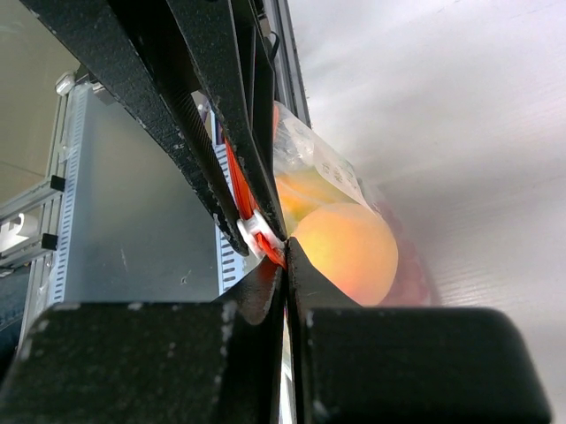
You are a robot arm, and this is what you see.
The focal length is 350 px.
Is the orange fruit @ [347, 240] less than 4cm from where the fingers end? no
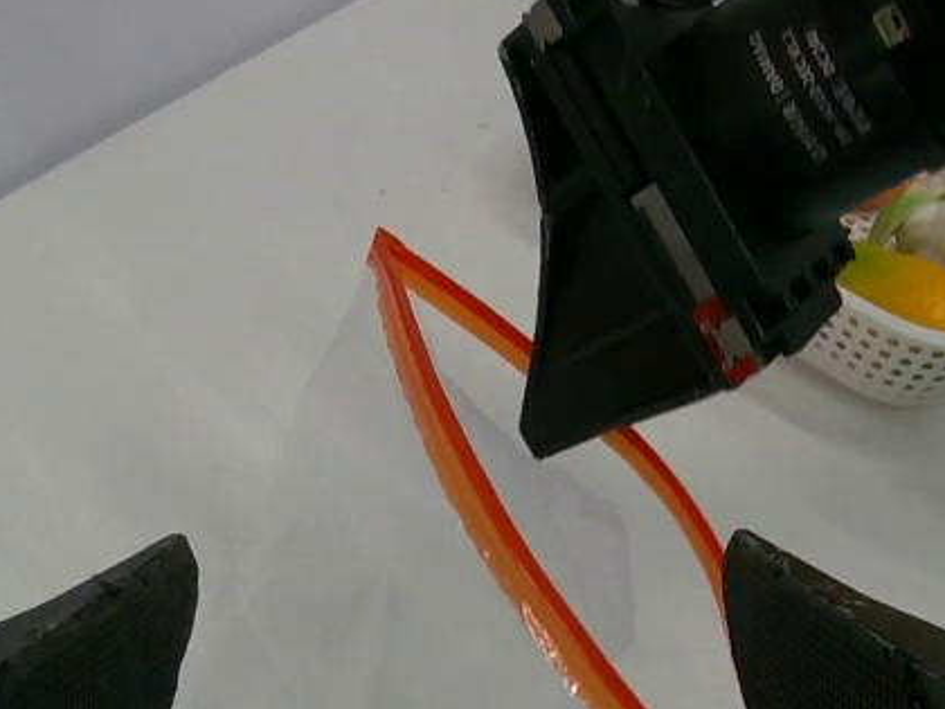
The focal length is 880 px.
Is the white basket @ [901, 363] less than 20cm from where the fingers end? no
